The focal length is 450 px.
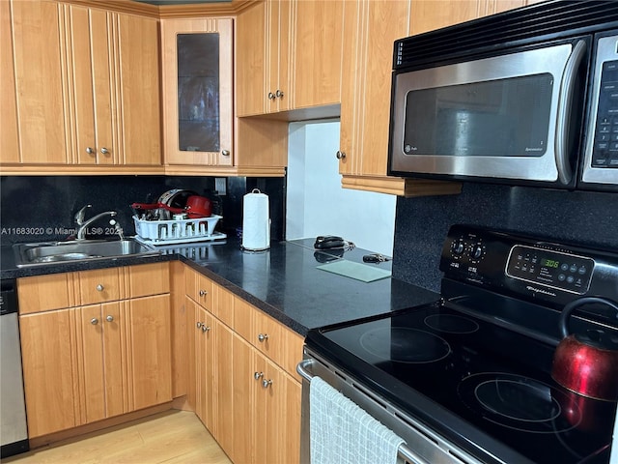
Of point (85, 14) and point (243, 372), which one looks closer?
point (243, 372)

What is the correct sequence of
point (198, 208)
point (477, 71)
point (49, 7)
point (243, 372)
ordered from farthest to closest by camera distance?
point (198, 208) > point (49, 7) > point (243, 372) > point (477, 71)

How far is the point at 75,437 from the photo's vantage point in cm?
220

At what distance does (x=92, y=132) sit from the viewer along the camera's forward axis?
2227mm

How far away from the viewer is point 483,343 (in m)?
1.24

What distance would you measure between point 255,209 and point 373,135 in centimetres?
98

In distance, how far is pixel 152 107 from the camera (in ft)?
7.71

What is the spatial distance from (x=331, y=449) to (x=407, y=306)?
54 cm

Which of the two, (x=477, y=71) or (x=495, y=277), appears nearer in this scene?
(x=477, y=71)

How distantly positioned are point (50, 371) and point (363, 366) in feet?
5.39

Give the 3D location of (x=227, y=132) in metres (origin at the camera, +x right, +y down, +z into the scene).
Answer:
(-0.43, -0.52, 2.37)

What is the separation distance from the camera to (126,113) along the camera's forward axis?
7.52 feet

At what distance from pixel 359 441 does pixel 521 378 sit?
409mm

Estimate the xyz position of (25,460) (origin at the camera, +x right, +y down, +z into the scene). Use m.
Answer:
(-1.29, 1.04, 2.04)

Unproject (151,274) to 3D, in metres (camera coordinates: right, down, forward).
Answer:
(-0.77, 0.20, 2.19)

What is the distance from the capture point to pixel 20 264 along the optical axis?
1948mm

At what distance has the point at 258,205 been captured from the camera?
2.30 meters

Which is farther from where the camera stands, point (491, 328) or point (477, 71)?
point (491, 328)

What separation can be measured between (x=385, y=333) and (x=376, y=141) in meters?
0.62

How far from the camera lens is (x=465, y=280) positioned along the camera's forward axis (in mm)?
1437

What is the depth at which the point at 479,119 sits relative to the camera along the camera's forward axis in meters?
1.10

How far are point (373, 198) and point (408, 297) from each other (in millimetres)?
690

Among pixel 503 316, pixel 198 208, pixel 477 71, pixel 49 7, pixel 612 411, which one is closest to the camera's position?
pixel 612 411
